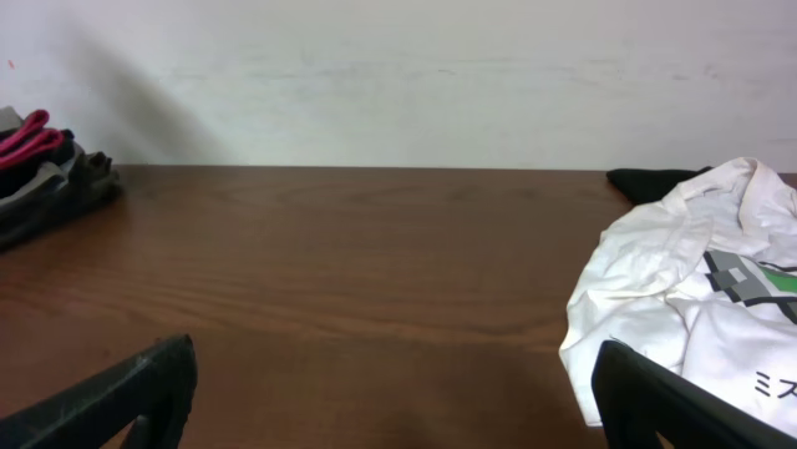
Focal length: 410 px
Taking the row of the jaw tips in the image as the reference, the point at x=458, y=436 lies below it.
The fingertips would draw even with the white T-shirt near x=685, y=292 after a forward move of 21.2 cm.
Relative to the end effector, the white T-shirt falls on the right.
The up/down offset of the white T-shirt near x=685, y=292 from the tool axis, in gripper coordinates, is 12.1 cm down.
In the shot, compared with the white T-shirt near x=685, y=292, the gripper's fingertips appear lower.
